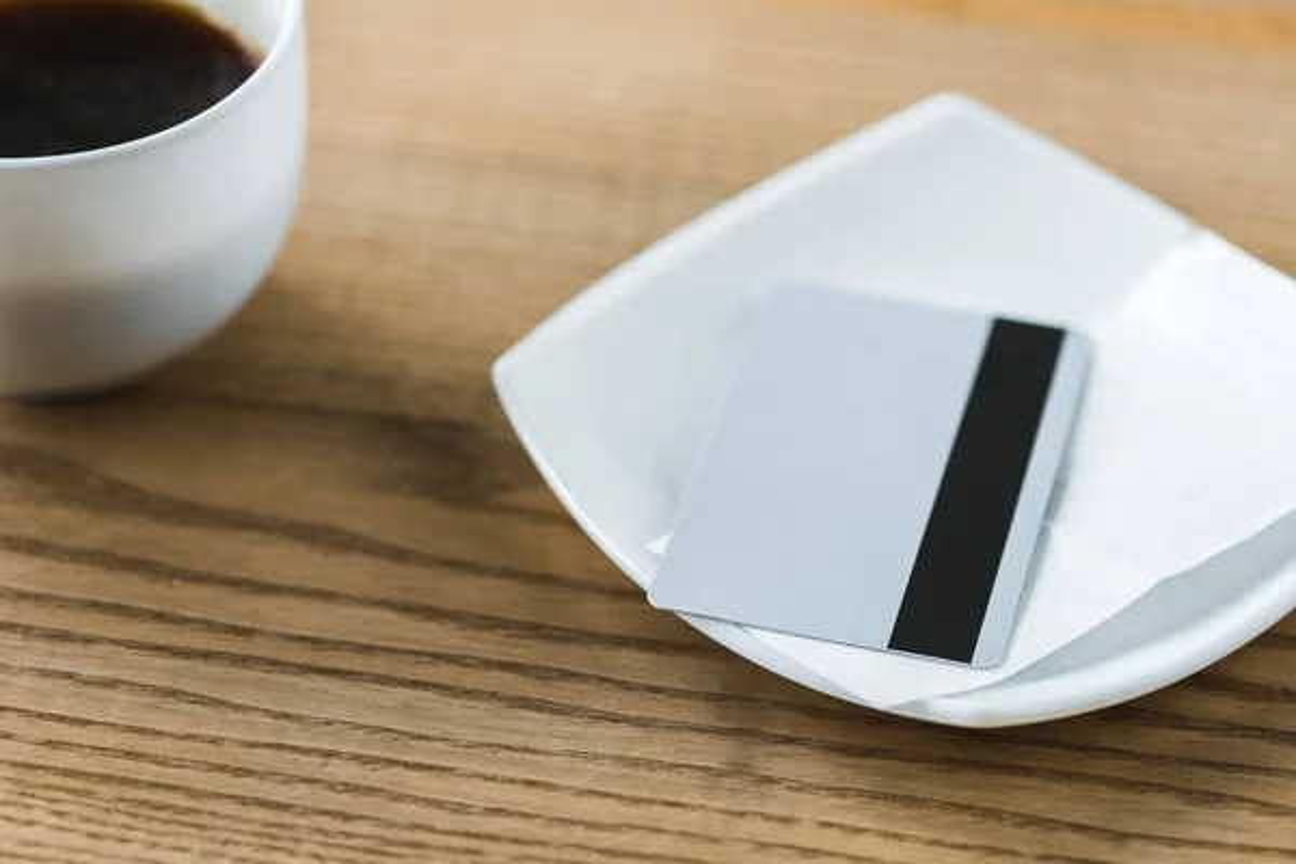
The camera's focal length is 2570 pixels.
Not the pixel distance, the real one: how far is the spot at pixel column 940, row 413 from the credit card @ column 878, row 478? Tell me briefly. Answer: Estimated: 2.0 cm.
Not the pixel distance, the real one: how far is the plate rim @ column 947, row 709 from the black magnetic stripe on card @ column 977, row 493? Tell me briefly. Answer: Estimated: 4.9 cm.
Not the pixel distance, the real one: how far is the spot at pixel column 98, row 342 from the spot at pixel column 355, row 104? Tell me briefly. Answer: Estimated: 11.1 cm.
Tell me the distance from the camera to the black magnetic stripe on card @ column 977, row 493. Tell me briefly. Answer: Estimated at 41.4 cm.
